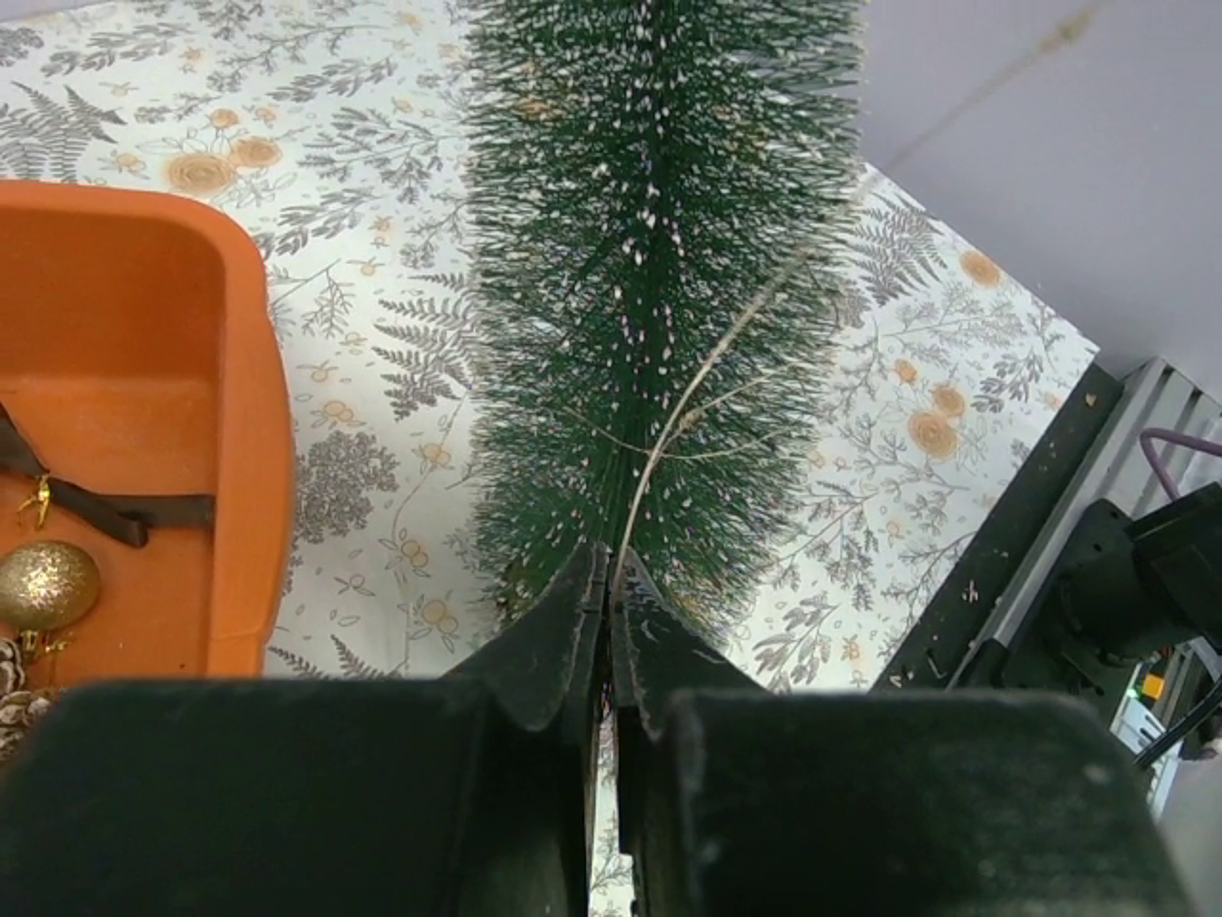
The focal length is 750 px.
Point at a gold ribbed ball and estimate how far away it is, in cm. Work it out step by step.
Location: (48, 577)
Edge pixels: (50, 541), (50, 631)
Size in pixels = 631 - 541 = 90 px
True size ≈ 3.7 cm
Depth = focal length * true size / size in pixels = 750 * 3.7 / 90 = 30.8 cm
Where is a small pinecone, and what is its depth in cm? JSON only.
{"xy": [10, 654], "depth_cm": 29.3}
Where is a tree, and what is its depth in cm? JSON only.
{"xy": [663, 144], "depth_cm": 17.7}
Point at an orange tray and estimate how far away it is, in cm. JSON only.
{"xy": [142, 373], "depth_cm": 38.5}
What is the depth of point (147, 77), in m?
0.509
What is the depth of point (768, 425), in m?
0.224
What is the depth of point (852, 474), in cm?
50.0
